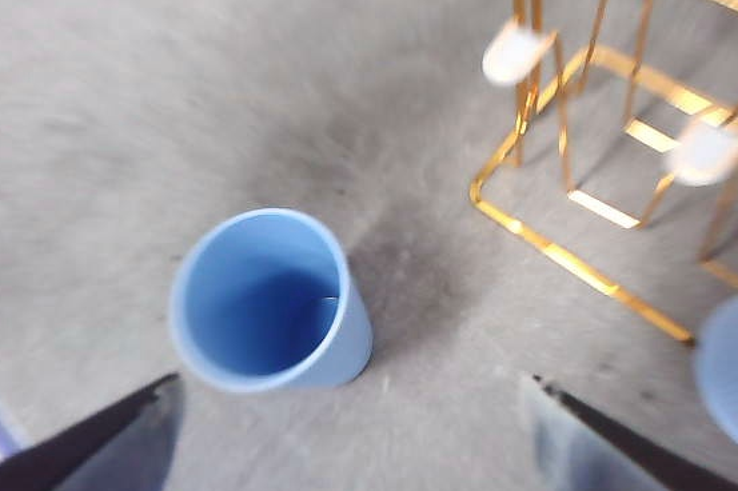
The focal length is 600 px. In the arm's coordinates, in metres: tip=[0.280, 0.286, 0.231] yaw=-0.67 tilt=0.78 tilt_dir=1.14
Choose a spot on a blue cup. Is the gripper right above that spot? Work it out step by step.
Blue cup: at (268, 315)
Spot straight below the gripper: (448, 462)
Gap right in the image ~ -0.097 m
Gap up in the image ~ 0.080 m
Image right, in the arm's axes = (cos(yaw), sin(yaw)) = (cos(-0.67), sin(-0.67)) = (0.784, -0.621)
Image up, in the arm's axes = (-sin(yaw), cos(yaw)) = (0.621, 0.784)
Move = gap right * image right + gap up * image up = -0.097 * (0.784, -0.621) + 0.080 * (0.621, 0.784) = (-0.026, 0.123) m
Goal = tip + move = (0.280, 0.286) + (-0.026, 0.123) = (0.254, 0.409) m
Length of the move = sqrt((-0.026)**2 + 0.123**2) = 0.126 m
Lined up (within 0.02 m)? 0.126 >= 0.02, so no
